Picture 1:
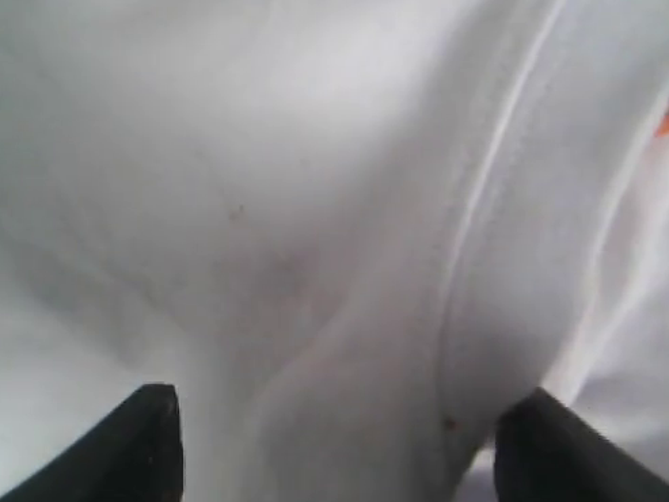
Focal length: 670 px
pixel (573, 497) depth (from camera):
88 millimeters
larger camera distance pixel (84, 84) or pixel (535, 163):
pixel (84, 84)
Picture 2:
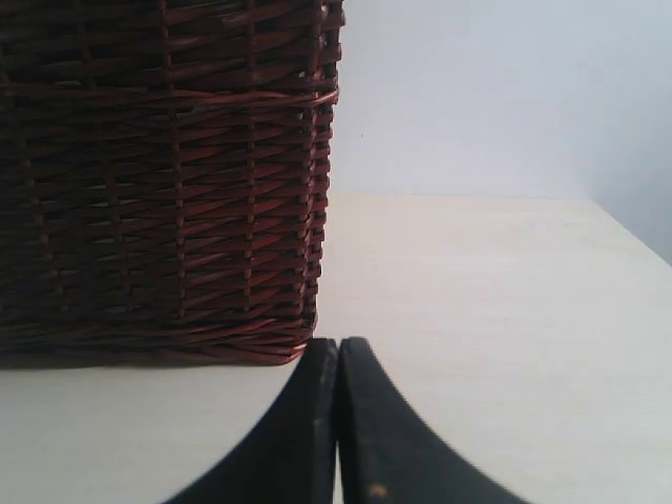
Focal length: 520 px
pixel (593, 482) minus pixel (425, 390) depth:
-52 millimeters
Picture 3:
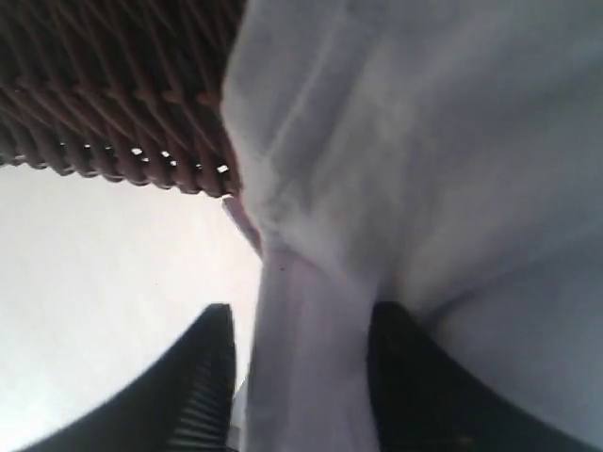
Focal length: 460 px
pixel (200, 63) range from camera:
109 millimeters
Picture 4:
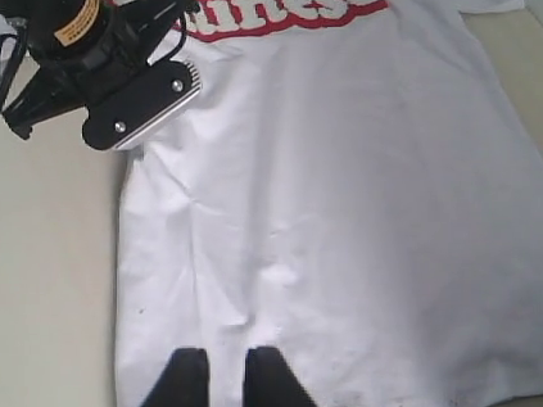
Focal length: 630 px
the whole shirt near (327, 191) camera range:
521 millimeters
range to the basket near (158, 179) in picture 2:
288 millimeters
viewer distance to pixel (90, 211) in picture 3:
331 millimeters
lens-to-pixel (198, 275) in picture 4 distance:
465 millimeters
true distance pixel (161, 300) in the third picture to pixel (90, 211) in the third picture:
120 millimeters
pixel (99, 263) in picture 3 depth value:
343 millimeters
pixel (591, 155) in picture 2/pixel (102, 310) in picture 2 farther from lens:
pixel (591, 155) in picture 2
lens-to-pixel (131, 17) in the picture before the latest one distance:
111 millimeters
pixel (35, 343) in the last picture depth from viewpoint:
425 millimeters
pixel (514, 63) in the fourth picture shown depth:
624 millimeters
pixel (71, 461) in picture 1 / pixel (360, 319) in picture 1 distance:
74 millimeters
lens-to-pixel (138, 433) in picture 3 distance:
64 millimeters
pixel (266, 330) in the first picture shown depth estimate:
161 millimeters
